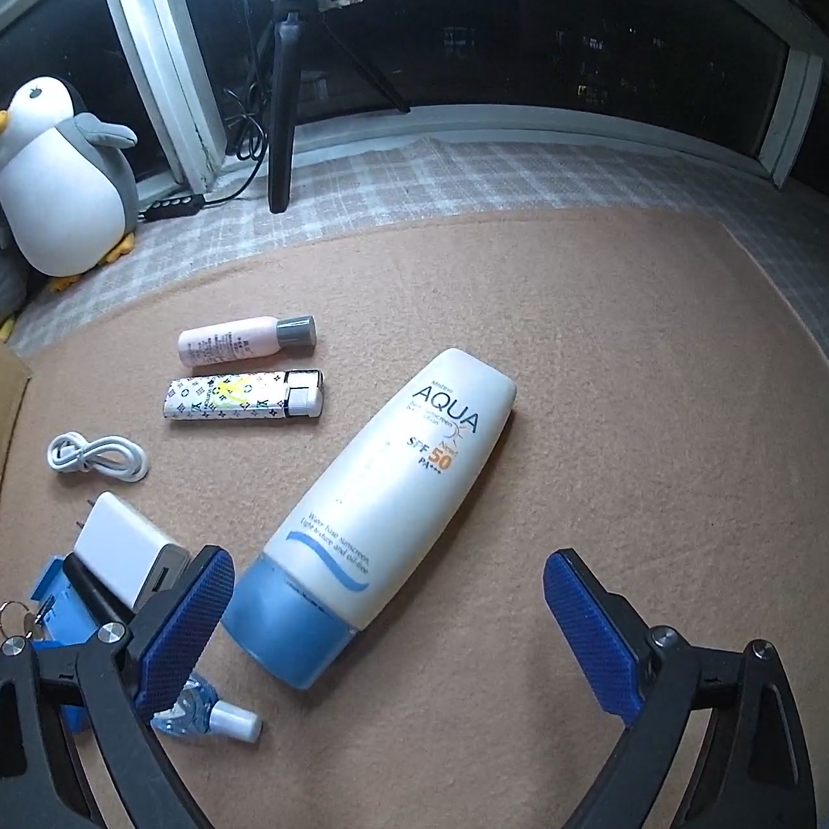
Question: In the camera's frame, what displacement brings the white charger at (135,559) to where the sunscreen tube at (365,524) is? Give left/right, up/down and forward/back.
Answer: right by 9.2 centimetres, up by 2.0 centimetres, back by 0.4 centimetres

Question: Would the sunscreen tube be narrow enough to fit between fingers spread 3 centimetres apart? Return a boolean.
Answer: false

